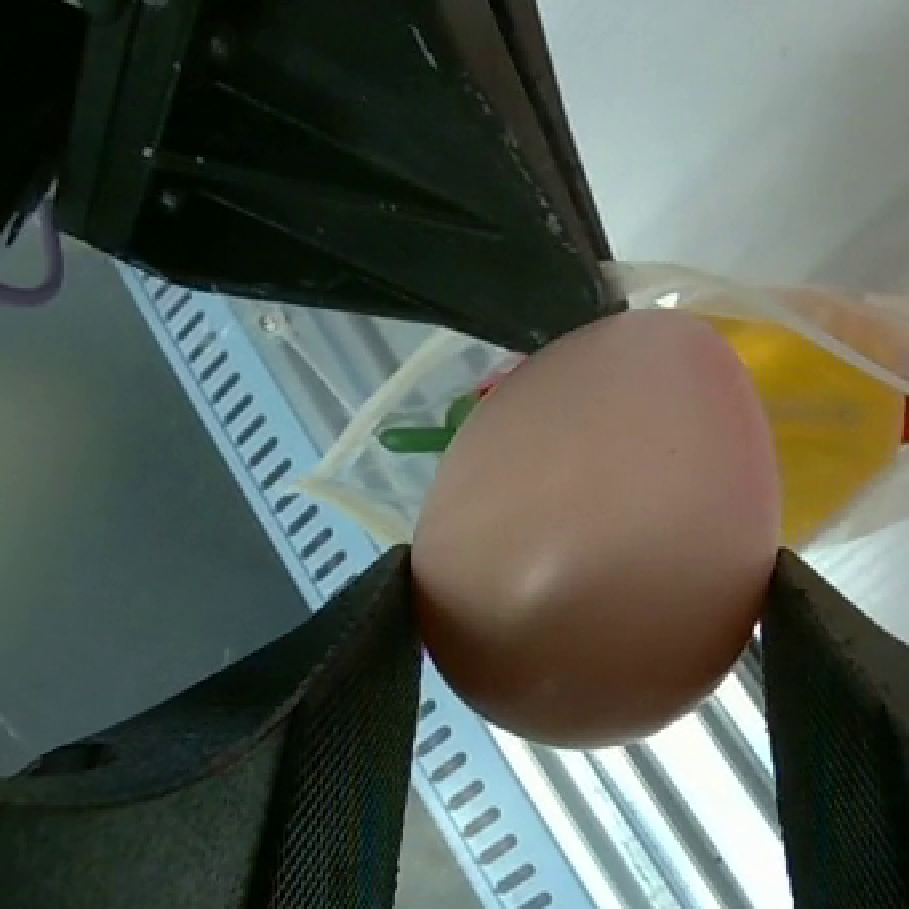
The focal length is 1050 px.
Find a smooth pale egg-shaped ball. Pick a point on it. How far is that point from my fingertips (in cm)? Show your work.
Where the fingertips would meet: at (587, 604), depth ≈ 14.9 cm
Smooth pale egg-shaped ball: at (598, 526), depth ≈ 12.6 cm
Ahead = object depth - fingertip depth = 12.6 - 14.9 = -2.3 cm
Right of the fingertips ≈ 0.2 cm
Down from the fingertips ≈ -1.2 cm
Total distance = √(ahead² + right² + down²) = √((-2.3)² + 0.2² + (-1.2)²) = 2.6 cm
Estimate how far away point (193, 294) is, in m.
0.433
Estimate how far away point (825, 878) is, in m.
0.103
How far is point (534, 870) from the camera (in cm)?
36.4
